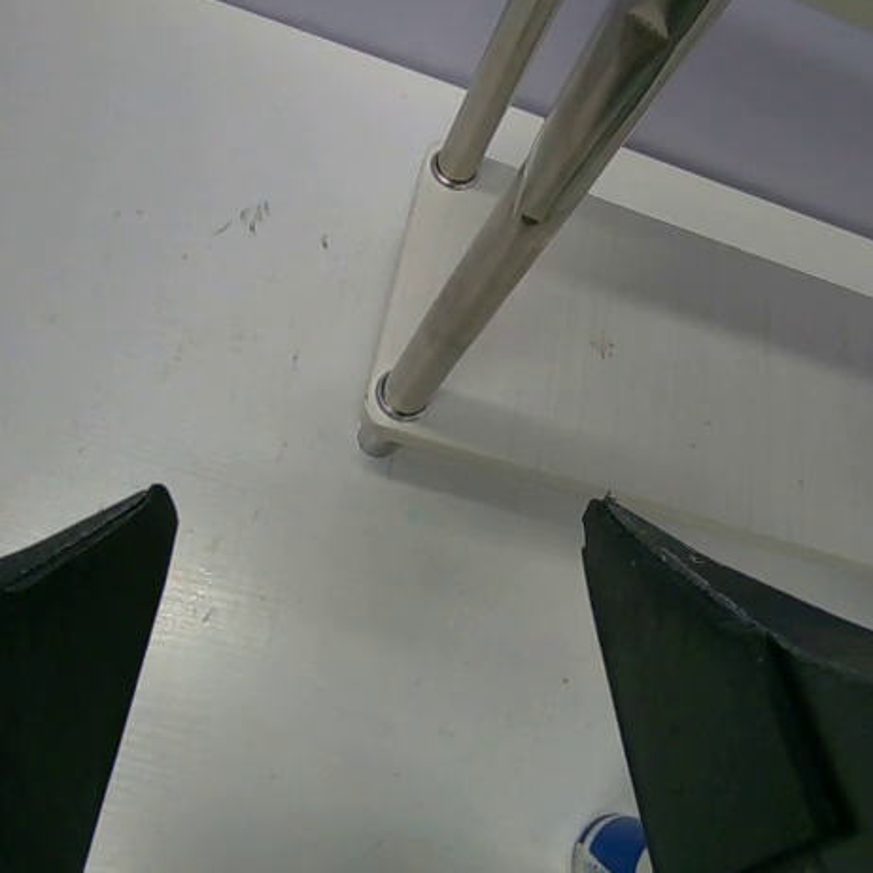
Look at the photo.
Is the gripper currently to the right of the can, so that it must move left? no
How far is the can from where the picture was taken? 37.2 cm
